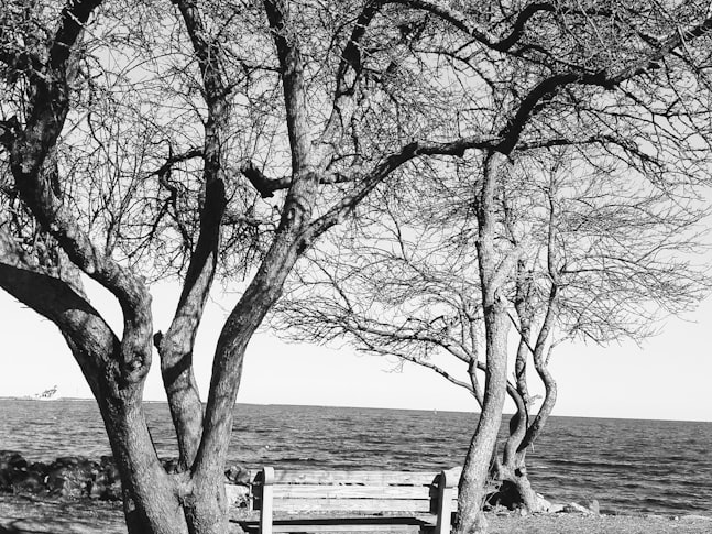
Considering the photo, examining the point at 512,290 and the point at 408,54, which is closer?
the point at 408,54

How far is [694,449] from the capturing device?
74674 mm

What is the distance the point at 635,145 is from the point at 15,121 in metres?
6.33

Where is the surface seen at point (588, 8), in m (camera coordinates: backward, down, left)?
(-8.65, -2.33, -2.08)

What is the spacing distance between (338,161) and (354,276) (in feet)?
18.3

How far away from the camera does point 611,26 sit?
811 cm

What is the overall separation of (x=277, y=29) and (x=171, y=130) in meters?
1.54

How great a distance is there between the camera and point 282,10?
30.8 ft

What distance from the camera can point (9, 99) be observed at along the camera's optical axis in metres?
9.38

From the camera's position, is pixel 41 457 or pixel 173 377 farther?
pixel 41 457

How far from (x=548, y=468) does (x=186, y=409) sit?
3578 cm

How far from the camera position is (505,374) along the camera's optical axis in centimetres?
1135

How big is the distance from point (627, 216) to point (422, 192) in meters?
5.85

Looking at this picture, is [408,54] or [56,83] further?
[408,54]

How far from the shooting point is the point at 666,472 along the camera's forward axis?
44.2 m

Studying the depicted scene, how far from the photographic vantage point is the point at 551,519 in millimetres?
16411

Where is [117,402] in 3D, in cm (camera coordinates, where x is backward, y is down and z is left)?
(-879, 128, 226)

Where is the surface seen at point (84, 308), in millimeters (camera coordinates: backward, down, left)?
(-8751, 395, 2562)

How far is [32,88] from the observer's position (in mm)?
9039

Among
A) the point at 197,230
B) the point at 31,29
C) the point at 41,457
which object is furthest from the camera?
the point at 41,457

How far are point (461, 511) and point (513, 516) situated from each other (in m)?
6.11

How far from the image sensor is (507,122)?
1129 cm

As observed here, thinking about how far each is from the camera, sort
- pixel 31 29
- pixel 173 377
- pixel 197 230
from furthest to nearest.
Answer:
pixel 197 230 > pixel 173 377 > pixel 31 29
